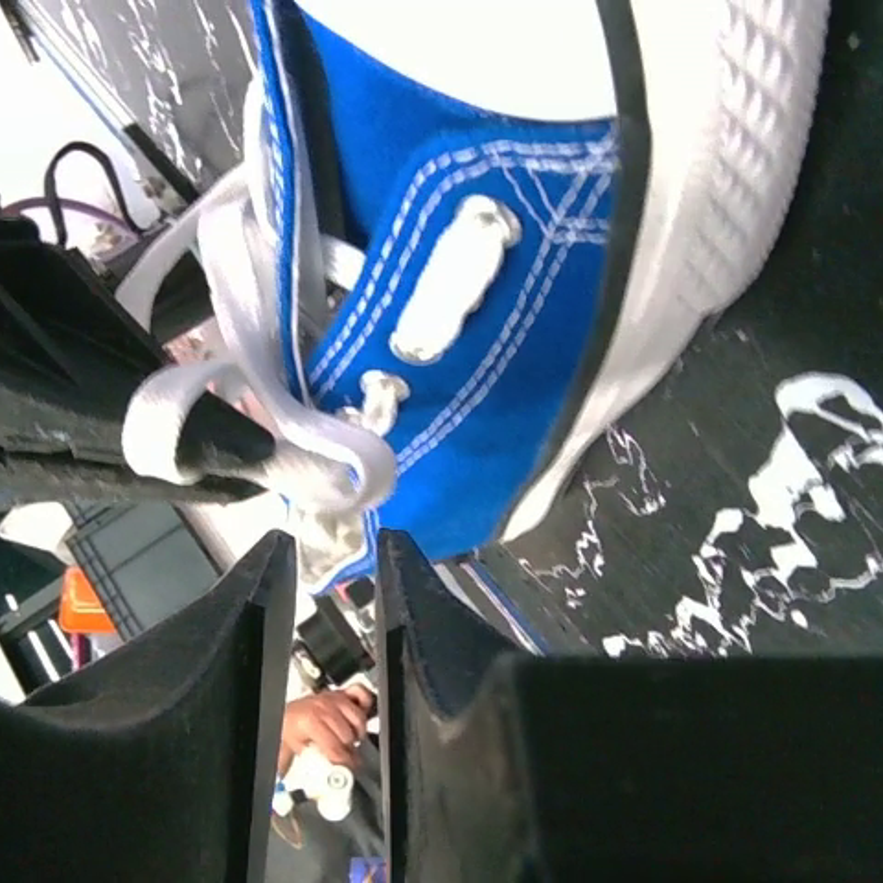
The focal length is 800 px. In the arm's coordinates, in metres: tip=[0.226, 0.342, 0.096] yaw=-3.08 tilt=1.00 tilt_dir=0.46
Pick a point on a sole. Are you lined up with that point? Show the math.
Sole: pixel (731, 50)
Going straight down, the gripper lands at: (505, 426)
Offset right in the picture ≈ 0.000 m
Offset up in the picture ≈ 0.084 m
Picture right, in the arm's axes = (cos(yaw), sin(yaw)) = (cos(-3.08), sin(-3.08)) = (-0.998, -0.062)
Picture up, in the arm's axes = (-sin(yaw), cos(yaw)) = (0.062, -0.998)
Move = offset right · picture right + offset up · picture up = 0.000 · (-0.998, -0.062) + 0.084 · (0.062, -0.998) = (0.005, -0.084) m
Target = tip + move = (0.226, 0.342) + (0.005, -0.084) = (0.231, 0.258) m
Distance to move = √(0.005² + (-0.084)²) = 0.084 m
Lined up (within 0.02 m)? 0.084 ≥ 0.02, so no
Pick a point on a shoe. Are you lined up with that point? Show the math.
Shoe: pixel (488, 221)
Going straight down, the gripper lands at: (505, 426)
Offset right in the picture ≈ -0.014 m
Offset up in the picture ≈ 0.053 m
Picture right, in the arm's axes = (cos(yaw), sin(yaw)) = (cos(-3.08), sin(-3.08)) = (-0.998, -0.062)
Picture up, in the arm's axes = (-sin(yaw), cos(yaw)) = (0.062, -0.998)
Move = offset right · picture right + offset up · picture up = -0.014 · (-0.998, -0.062) + 0.053 · (0.062, -0.998) = (0.017, -0.052) m
Target = tip + move = (0.226, 0.342) + (0.017, -0.052) = (0.243, 0.290) m
Distance to move = √(0.017² + (-0.052)²) = 0.055 m
Lined up (within 0.02 m)? 0.055 ≥ 0.02, so no
